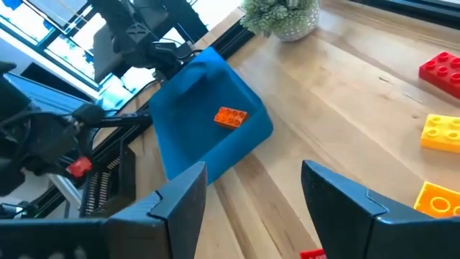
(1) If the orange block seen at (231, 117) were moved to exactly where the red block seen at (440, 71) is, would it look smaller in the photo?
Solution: no
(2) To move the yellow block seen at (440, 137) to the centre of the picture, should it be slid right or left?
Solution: left
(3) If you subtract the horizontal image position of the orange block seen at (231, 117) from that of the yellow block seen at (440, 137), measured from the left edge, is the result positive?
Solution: yes
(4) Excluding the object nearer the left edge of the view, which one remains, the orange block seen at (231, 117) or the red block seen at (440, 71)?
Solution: the red block
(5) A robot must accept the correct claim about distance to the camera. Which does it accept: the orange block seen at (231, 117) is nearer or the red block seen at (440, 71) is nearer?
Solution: the red block is nearer
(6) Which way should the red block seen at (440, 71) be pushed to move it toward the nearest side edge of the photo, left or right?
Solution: right
